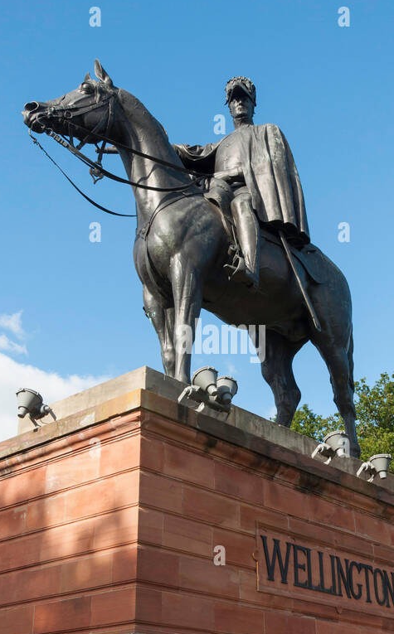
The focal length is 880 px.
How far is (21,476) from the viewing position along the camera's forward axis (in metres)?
10.7

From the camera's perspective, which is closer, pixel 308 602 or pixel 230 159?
pixel 308 602

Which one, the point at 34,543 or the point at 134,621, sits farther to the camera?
the point at 34,543

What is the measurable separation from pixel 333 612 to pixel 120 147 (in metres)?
6.66

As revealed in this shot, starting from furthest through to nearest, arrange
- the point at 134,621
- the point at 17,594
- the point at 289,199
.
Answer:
the point at 289,199 → the point at 17,594 → the point at 134,621

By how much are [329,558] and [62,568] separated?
3900mm

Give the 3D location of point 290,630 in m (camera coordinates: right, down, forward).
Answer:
(1.13, 3.79, 10.35)

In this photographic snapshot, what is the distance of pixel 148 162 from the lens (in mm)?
11697

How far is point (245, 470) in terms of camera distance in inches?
418

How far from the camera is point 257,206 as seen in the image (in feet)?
41.7

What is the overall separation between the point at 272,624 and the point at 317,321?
4.76 metres

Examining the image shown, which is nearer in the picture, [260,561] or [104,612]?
[104,612]

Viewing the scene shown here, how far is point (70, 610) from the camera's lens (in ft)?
29.8

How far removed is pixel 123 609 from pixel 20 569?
2060mm

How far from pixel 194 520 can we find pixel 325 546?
2785 millimetres

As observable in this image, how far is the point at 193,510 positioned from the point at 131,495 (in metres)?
0.90

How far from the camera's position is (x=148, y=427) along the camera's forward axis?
945 cm

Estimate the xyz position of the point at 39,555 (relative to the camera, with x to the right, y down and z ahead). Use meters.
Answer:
(-1.80, 2.73, 9.89)

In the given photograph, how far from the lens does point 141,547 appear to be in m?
8.74

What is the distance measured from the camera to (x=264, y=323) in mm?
13136

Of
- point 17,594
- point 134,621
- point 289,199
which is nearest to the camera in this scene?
point 134,621

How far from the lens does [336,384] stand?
45.0 ft

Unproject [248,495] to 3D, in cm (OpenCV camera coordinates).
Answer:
(62, 216, 1051)
